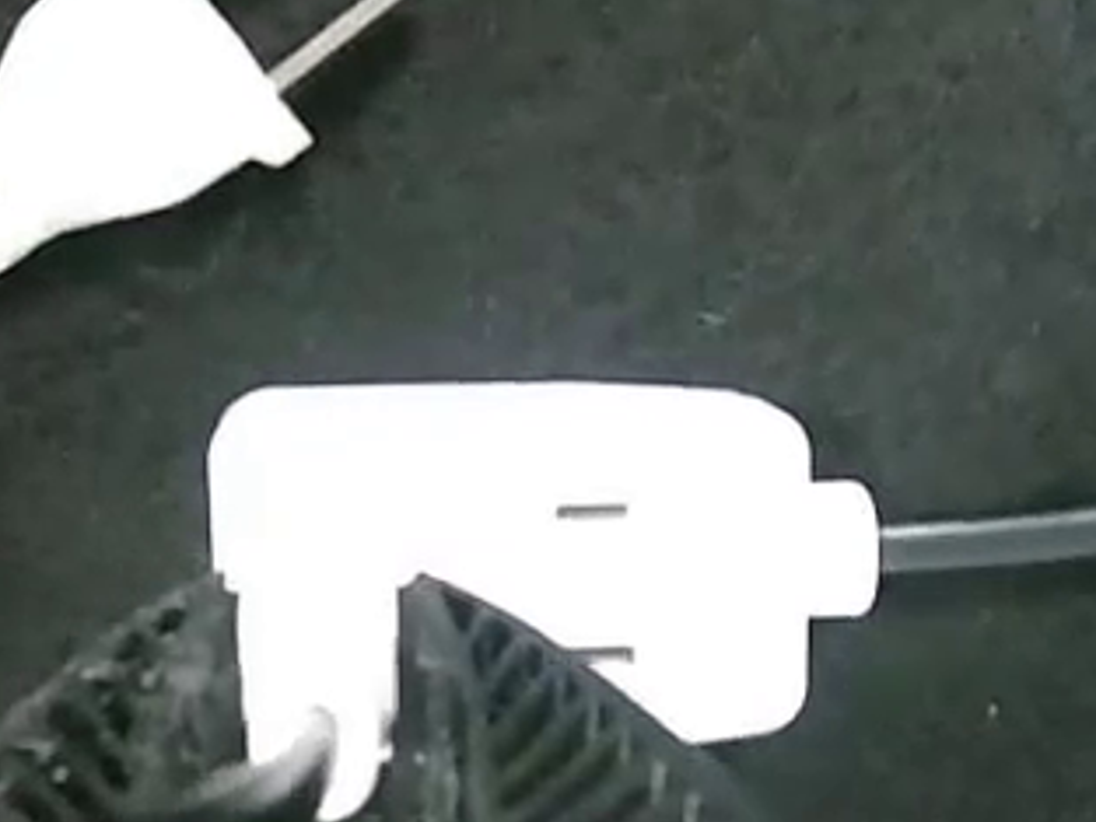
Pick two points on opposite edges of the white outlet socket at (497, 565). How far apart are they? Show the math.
Physical size ≈ 5.8 cm
Endpoints: (240, 616), (869, 493)
Size in the image = √((869 − 240)² + (616 − 493)²) = 641 px
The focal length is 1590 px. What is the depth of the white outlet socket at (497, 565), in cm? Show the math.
Distance = focal length × physical size ÷ size in the image = 1590 × 5.8 ÷ 641 = 14.4 cm
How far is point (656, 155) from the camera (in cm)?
13.9
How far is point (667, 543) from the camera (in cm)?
14.1
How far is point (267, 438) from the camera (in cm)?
13.9
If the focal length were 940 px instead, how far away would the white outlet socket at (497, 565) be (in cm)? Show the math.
Distance = focal length × physical size ÷ size in the image = 940 × 5.8 ÷ 641 = 8.5 cm
